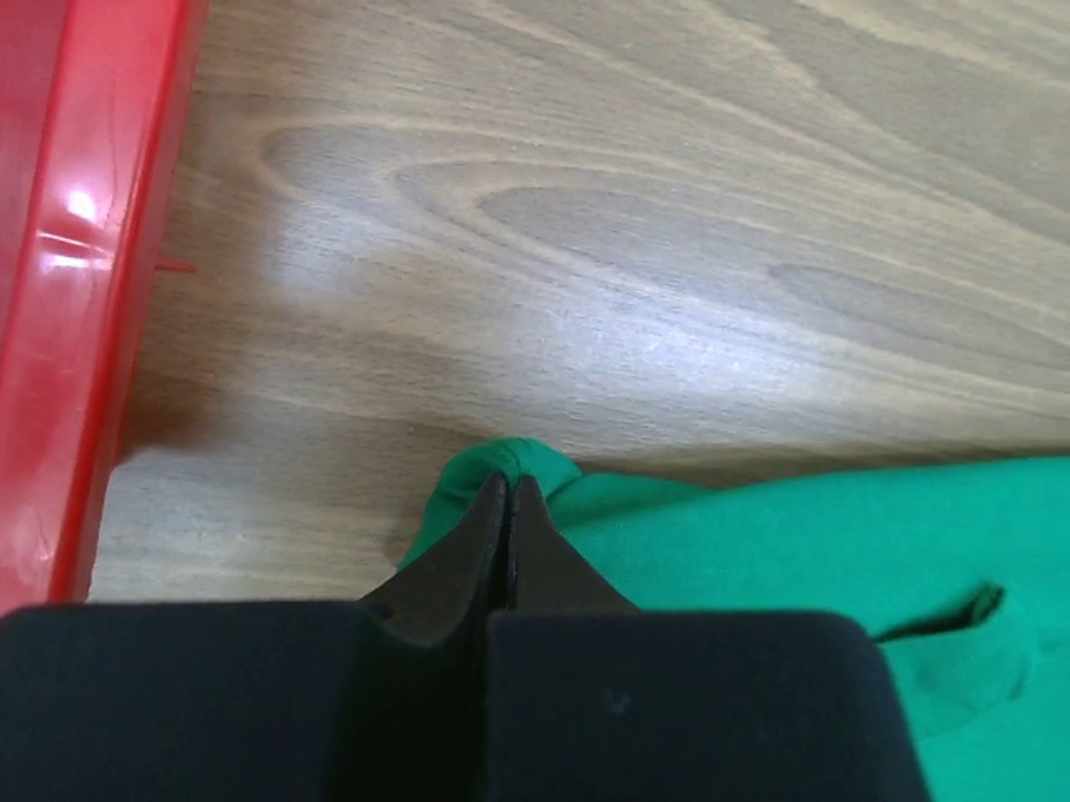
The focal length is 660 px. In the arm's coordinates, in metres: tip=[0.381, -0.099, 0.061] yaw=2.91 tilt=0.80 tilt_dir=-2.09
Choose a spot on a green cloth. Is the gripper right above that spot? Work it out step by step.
Green cloth: at (945, 558)
Going straight down, the gripper lands at: (480, 460)
Gap right in the picture ≈ 0.166 m
Gap up in the picture ≈ -0.044 m
Picture right, in the arm's axes = (cos(yaw), sin(yaw)) = (cos(2.91), sin(2.91)) = (-0.973, 0.230)
Picture up, in the arm's axes = (-sin(yaw), cos(yaw)) = (-0.230, -0.973)
Move = gap right · picture right + gap up · picture up = 0.166 · (-0.973, 0.230) + (-0.044) · (-0.230, -0.973) = (-0.151, 0.081) m
Goal = tip + move = (0.381, -0.099) + (-0.151, 0.081) = (0.230, -0.018) m
Distance to move = √((-0.151)² + 0.081²) = 0.171 m
Lined up (within 0.02 m)? 0.171 ≥ 0.02, so no
